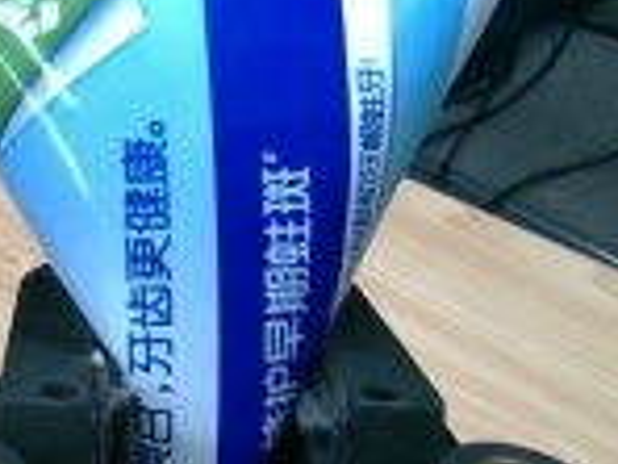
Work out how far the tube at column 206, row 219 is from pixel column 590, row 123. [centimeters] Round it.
162

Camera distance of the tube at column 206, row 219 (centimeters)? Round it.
8

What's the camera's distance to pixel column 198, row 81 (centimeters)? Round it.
8

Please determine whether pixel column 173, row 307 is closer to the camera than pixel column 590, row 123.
yes

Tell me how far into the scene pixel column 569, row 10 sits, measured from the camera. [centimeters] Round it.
184

